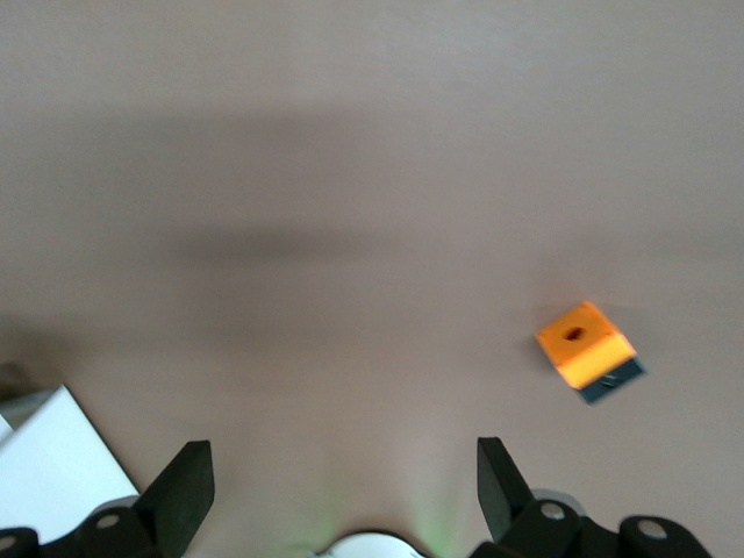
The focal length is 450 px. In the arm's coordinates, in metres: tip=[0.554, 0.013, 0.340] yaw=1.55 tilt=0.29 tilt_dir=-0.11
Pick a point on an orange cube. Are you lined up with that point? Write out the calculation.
Orange cube: pixel (586, 350)
Where the gripper would land: (368, 210)
Offset right in the image ≈ 0.226 m
Offset up in the image ≈ -0.132 m
Image right, in the arm's axes = (cos(yaw), sin(yaw)) = (cos(1.55), sin(1.55)) = (0.021, 1.000)
Image up, in the arm's axes = (-sin(yaw), cos(yaw)) = (-1.000, 0.021)
Move = offset right * image right + offset up * image up = 0.226 * (0.021, 1.000) + (-0.132) * (-1.000, 0.021) = (0.137, 0.223) m
Target = tip + move = (0.554, 0.013) + (0.137, 0.223) = (0.691, 0.236) m
Length of the move = sqrt(0.137^2 + 0.223^2) = 0.262 m
Lined up (within 0.02 m)? 0.262 >= 0.02, so no
